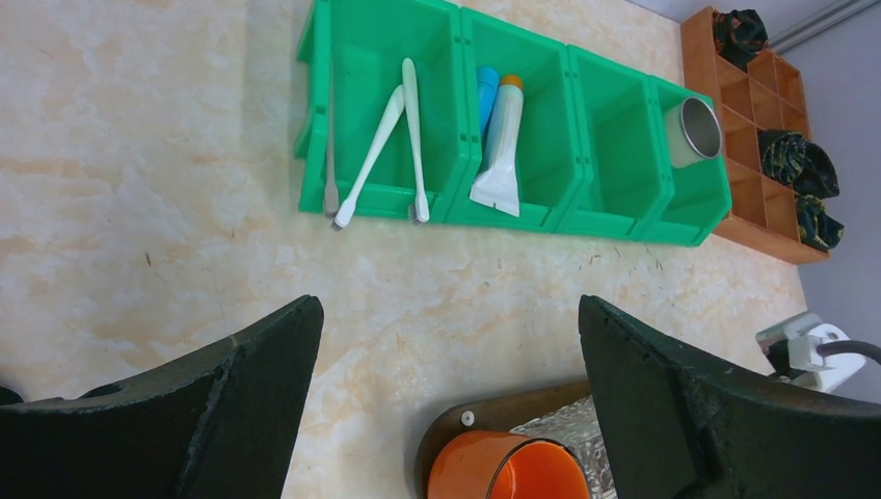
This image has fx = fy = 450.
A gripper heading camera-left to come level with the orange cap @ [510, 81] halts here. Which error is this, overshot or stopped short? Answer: Overshot
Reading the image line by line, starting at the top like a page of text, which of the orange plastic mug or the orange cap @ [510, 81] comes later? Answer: The orange plastic mug
